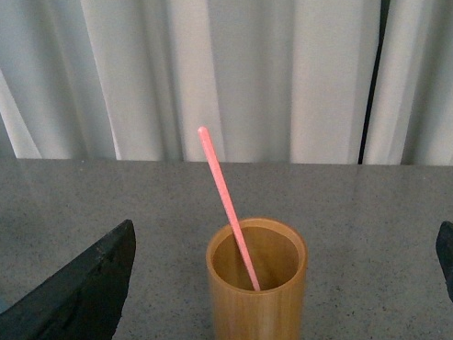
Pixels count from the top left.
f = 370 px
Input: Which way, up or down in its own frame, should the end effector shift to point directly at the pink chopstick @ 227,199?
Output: down
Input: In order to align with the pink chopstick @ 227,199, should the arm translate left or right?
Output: left
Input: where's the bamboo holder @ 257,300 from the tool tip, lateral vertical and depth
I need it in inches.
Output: 0.1 left, then 6.1 down, then 3.8 forward
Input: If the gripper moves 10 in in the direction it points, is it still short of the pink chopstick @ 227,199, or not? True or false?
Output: false
